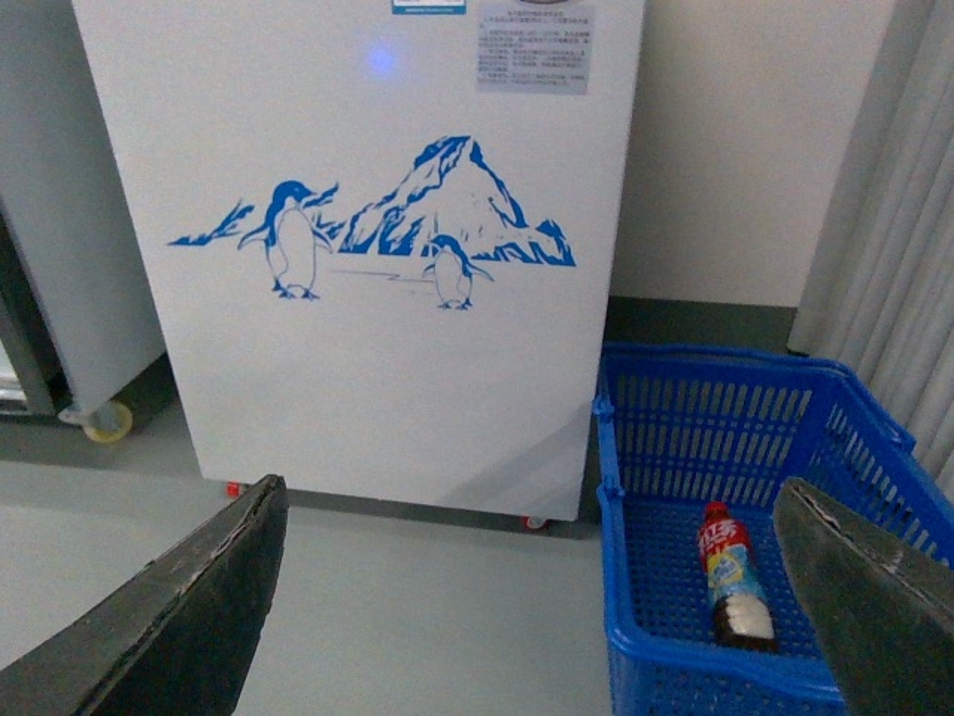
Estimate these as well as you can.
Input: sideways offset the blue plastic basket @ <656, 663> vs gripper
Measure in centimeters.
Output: 13.0 cm right
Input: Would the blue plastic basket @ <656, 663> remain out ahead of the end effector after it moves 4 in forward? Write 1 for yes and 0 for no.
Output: 1
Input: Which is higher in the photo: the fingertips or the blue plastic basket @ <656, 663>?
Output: the fingertips
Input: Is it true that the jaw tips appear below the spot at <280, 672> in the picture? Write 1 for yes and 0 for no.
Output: 0
